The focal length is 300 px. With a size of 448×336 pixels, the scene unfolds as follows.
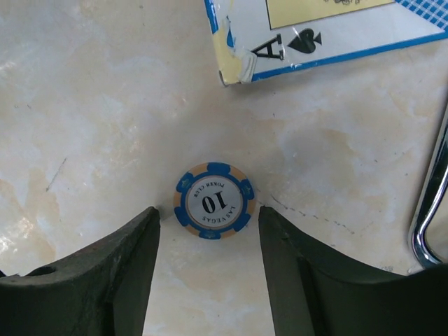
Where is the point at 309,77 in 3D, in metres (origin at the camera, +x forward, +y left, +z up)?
(0.138, -0.039, 0.041)

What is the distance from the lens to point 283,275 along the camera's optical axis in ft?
0.324

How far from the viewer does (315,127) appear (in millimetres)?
144

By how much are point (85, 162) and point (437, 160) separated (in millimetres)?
168

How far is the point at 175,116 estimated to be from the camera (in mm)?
139

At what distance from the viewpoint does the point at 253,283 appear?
16.5 cm

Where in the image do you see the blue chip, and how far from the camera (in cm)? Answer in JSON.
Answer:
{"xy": [214, 200], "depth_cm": 15.0}

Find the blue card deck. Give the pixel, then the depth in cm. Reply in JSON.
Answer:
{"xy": [335, 29], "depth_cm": 11.3}

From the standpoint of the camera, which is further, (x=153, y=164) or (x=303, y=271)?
(x=153, y=164)

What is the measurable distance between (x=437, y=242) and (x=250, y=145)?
116 mm

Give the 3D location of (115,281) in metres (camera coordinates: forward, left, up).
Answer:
(0.082, 0.030, -0.031)

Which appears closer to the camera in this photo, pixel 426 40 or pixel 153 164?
pixel 426 40

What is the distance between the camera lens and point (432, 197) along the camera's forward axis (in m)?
0.149

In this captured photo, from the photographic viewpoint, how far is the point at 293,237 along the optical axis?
10.0 cm

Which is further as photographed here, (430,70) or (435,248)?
(435,248)

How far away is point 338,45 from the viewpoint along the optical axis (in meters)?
0.114

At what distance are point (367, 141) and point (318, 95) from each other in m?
0.034

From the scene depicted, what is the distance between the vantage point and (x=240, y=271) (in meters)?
0.162

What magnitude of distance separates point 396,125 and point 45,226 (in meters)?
0.179
